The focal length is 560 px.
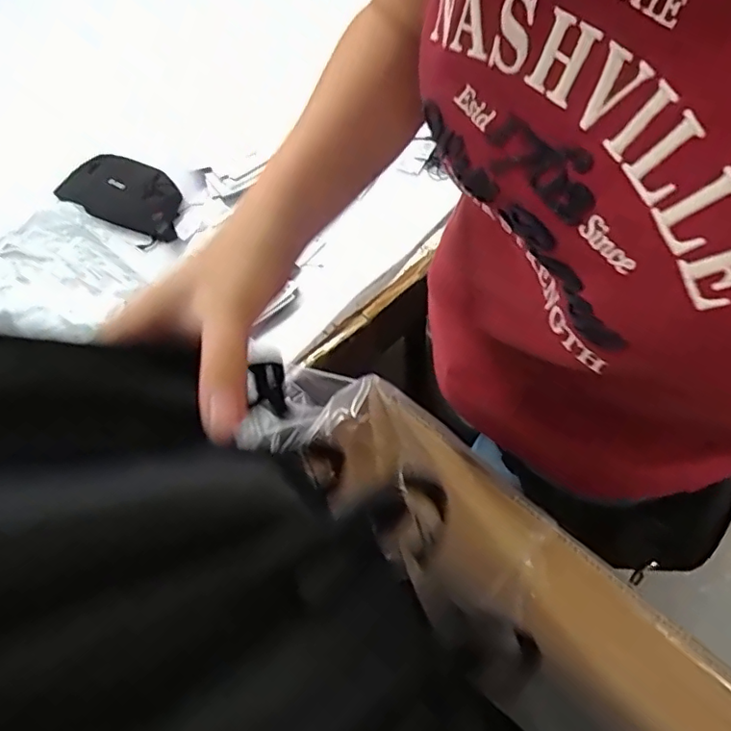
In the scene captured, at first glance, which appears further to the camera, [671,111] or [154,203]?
[154,203]

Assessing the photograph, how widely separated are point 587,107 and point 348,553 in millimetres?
186

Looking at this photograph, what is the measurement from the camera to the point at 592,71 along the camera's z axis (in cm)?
20.5

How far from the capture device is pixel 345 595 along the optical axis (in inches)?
7.17

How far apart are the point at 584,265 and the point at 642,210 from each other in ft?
0.111

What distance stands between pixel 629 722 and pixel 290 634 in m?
0.478

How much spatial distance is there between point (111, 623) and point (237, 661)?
35 mm

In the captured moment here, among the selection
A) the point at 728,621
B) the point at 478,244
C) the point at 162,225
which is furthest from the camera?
the point at 728,621

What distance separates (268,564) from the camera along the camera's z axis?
0.172 metres

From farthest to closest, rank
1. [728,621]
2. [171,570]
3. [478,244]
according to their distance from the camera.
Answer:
1. [728,621]
2. [478,244]
3. [171,570]

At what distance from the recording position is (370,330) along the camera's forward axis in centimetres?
68.0

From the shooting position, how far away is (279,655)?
0.161 meters

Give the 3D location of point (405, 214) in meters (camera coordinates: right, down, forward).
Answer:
(0.054, -0.204, 0.757)

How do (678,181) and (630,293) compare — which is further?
(630,293)

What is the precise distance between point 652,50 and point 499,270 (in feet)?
0.494

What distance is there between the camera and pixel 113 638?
140mm

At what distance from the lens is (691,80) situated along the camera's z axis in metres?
0.181

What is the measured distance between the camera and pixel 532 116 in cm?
22.8

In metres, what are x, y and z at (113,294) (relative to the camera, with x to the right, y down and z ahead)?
(-0.267, -0.075, 0.589)

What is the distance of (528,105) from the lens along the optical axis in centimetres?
22.8

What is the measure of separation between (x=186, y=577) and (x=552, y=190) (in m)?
0.195

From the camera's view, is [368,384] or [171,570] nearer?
[171,570]

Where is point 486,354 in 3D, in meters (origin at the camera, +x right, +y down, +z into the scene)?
(0.083, -0.008, 0.385)
